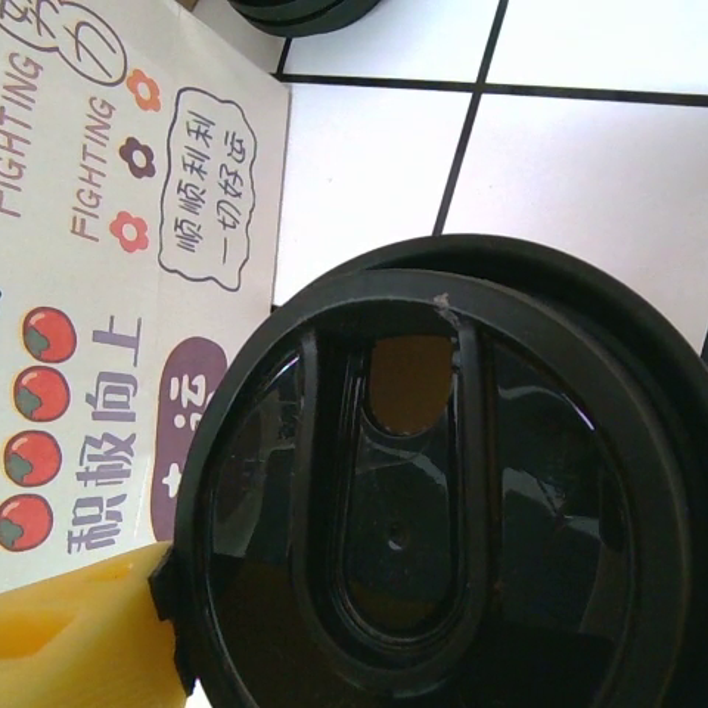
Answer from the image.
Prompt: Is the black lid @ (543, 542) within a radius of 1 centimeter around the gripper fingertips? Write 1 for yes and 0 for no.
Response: 0

